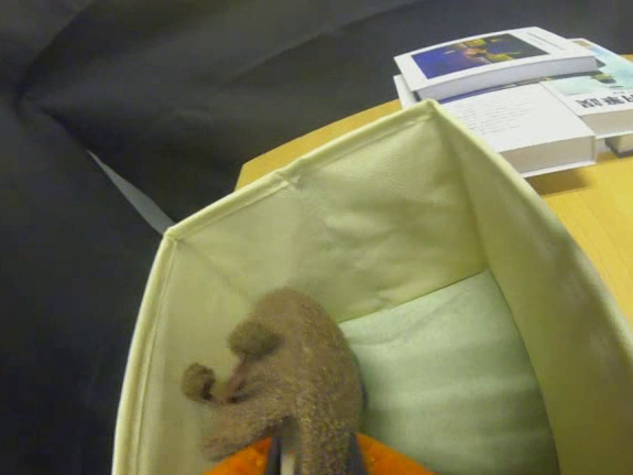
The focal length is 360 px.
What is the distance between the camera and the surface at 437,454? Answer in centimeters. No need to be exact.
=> Its depth is about 17 centimetres.
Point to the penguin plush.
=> I don't see a penguin plush.
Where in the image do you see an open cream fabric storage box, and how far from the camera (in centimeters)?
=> 587,331, 8 centimetres
